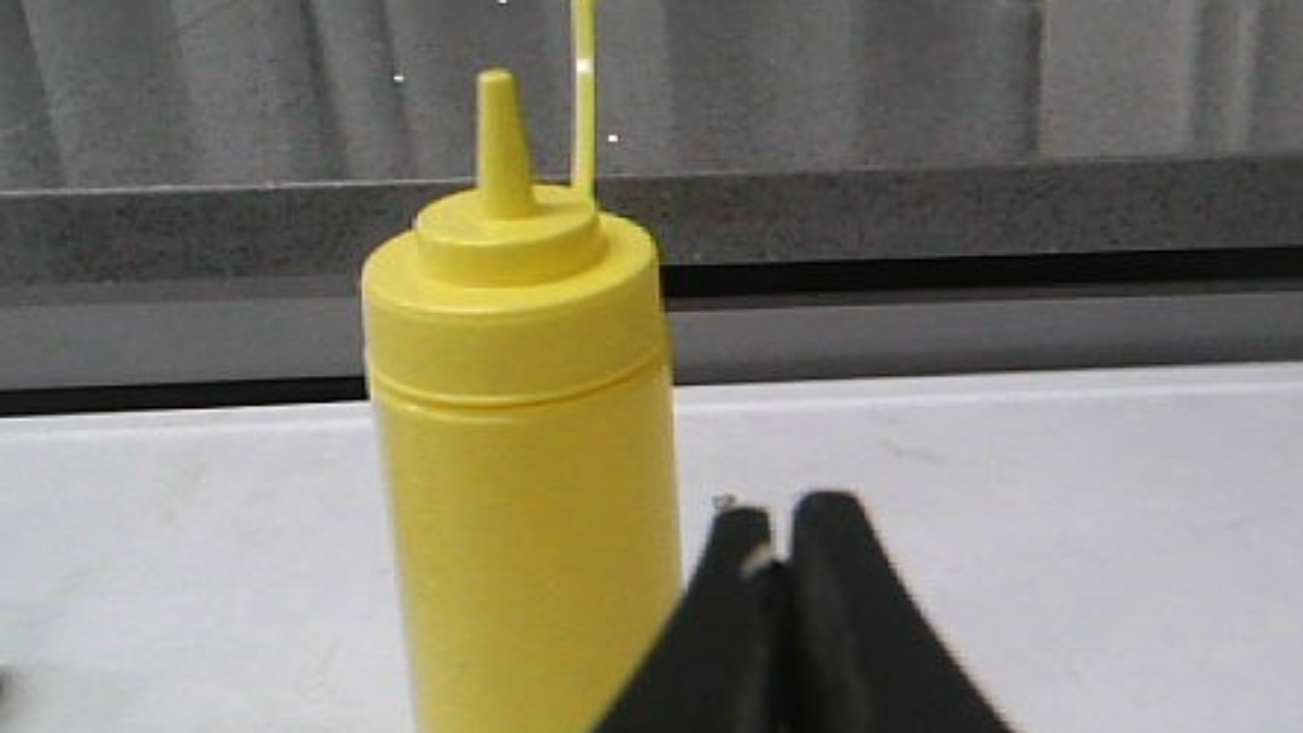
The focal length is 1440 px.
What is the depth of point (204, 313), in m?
0.602
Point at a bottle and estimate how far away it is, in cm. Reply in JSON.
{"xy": [516, 337], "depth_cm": 28.2}
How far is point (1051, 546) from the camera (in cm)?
49.2
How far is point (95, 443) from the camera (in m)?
0.575
